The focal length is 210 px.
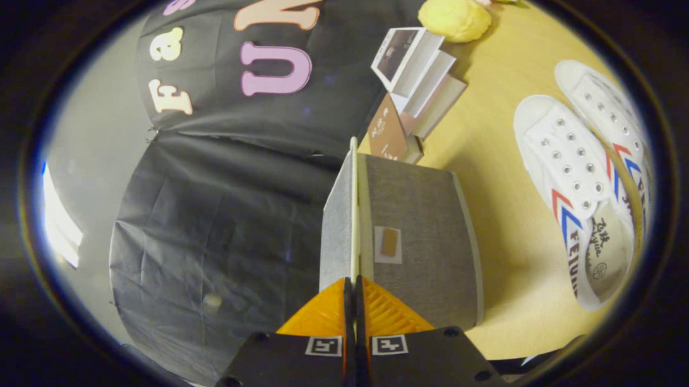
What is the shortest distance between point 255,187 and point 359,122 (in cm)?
63.9

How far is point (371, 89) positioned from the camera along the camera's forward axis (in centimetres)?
77.4

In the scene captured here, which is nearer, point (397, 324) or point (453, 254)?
point (397, 324)

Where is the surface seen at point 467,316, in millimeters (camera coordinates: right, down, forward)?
(141, 163, 168)

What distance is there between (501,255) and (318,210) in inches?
34.58

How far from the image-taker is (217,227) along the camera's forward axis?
85.7 centimetres

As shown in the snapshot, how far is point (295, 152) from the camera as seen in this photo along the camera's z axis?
1.102 metres

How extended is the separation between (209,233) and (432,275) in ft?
3.268

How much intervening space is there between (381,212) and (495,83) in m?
0.295

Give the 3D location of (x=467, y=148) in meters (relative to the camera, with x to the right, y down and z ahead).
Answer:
(0.194, -0.085, 0.283)

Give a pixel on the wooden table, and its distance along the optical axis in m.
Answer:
(507, 173), 0.202 m

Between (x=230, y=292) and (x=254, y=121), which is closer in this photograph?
(x=230, y=292)

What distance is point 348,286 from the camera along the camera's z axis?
0.129 metres

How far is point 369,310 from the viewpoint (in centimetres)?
9.5

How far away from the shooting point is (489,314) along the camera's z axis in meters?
0.166

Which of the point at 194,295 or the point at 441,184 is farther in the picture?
the point at 194,295

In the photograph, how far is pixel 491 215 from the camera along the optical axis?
219 mm

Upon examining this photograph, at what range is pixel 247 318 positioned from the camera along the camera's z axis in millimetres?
686
